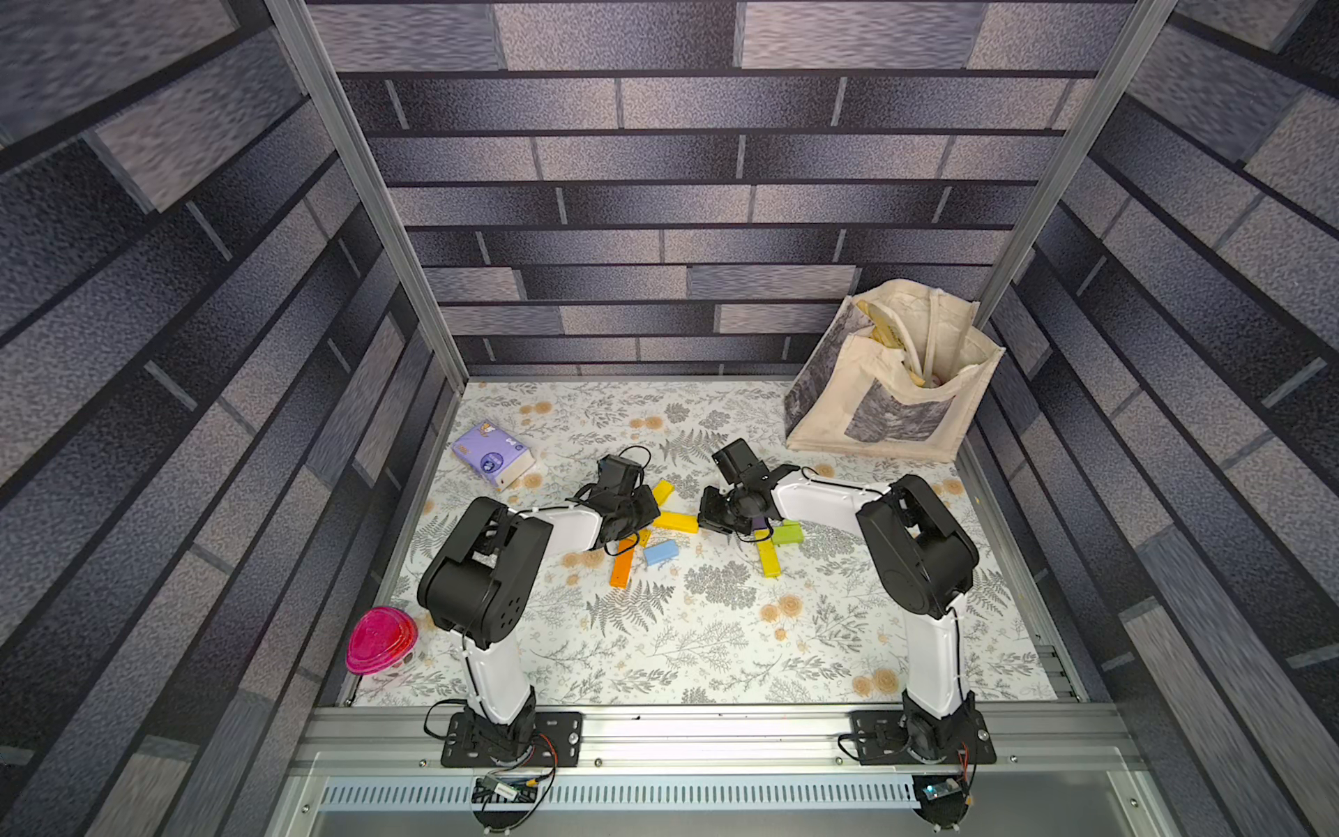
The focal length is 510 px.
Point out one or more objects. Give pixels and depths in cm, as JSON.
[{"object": "canvas tote bag", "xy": [890, 368], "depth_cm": 88.9}]
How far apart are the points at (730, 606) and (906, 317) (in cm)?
69.9
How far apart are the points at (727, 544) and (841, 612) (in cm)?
23.1
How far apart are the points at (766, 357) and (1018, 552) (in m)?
0.662
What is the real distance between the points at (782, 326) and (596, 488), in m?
0.618
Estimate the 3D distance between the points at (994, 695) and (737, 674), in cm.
40.4
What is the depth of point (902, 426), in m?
0.946
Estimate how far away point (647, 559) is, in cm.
93.9
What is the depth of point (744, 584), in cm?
91.4
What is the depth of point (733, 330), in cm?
117.4
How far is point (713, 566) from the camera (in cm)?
93.2
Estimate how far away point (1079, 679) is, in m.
0.856
